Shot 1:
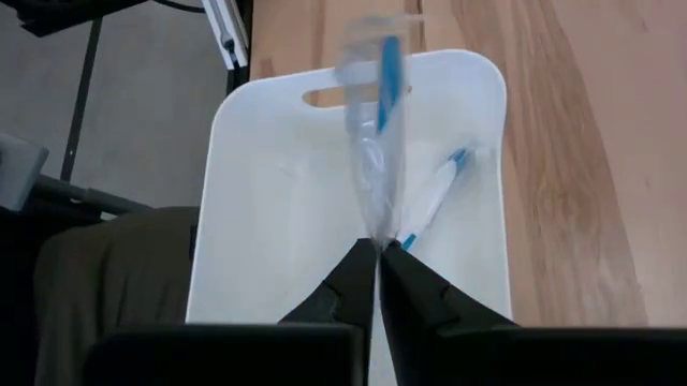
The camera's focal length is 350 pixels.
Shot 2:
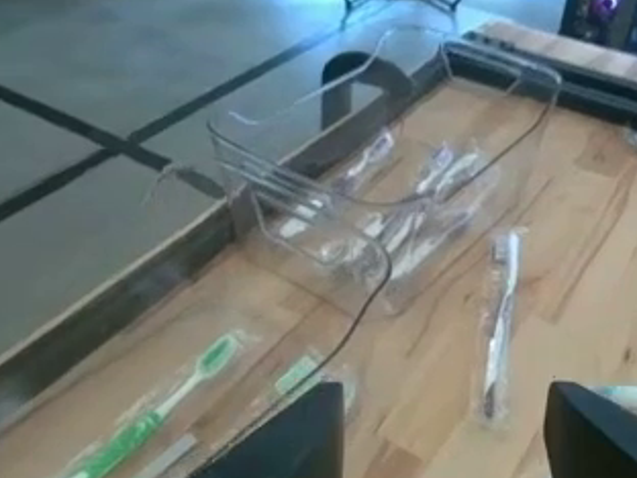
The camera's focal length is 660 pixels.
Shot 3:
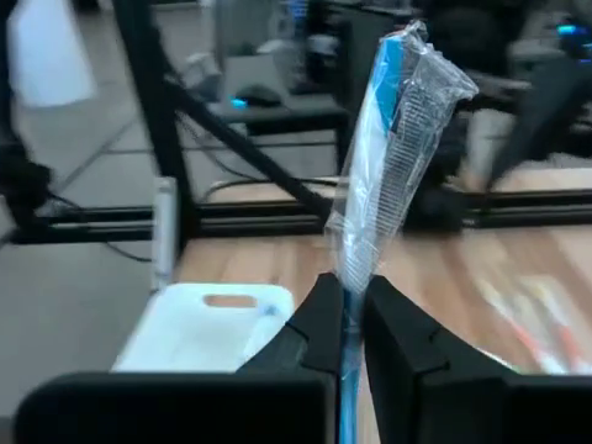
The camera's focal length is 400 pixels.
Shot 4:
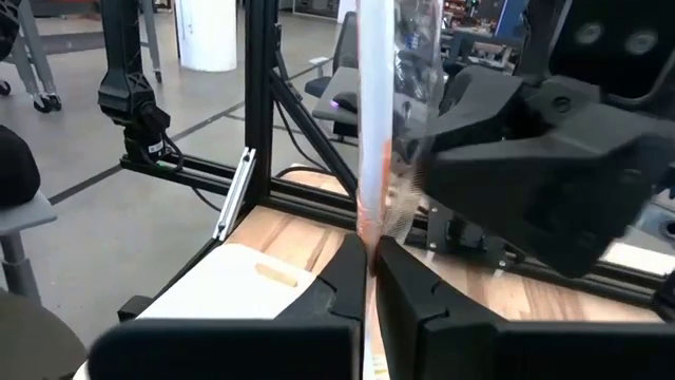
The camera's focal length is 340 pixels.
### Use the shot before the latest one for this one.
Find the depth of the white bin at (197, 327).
43.2 cm

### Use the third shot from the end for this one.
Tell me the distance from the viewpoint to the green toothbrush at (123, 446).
37.7 cm

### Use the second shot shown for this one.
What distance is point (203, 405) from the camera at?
40.0 cm

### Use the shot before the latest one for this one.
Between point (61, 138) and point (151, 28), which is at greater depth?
Point (61, 138)

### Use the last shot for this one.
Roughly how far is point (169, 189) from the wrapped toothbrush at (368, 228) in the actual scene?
216.0 cm

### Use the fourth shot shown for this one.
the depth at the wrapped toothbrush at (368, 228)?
10.0 cm

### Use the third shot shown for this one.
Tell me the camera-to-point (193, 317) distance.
42.3 cm

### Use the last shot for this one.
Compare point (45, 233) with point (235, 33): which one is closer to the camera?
Point (45, 233)

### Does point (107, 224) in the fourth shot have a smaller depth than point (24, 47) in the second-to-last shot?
Yes

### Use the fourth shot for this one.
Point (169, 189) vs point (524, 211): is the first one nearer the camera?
No

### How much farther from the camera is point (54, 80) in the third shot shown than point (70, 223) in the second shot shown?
167.1 cm

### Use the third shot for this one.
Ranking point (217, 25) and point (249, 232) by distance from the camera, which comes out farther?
Point (217, 25)

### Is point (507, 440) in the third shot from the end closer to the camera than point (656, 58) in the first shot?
No

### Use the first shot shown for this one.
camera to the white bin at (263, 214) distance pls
20.6 cm

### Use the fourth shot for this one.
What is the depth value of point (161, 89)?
350.9 cm

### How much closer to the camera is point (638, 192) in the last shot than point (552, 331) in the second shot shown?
33.6 cm

